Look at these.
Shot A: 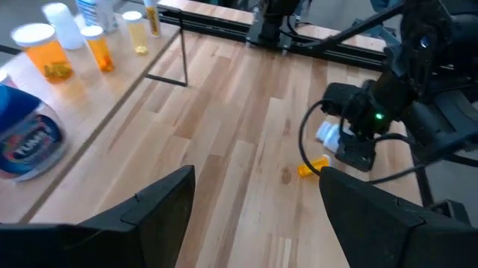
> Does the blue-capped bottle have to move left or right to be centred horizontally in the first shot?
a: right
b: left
a
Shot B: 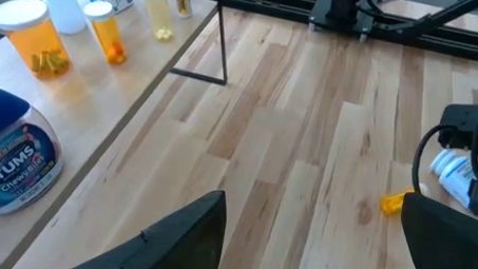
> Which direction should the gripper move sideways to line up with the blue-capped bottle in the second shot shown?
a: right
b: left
b
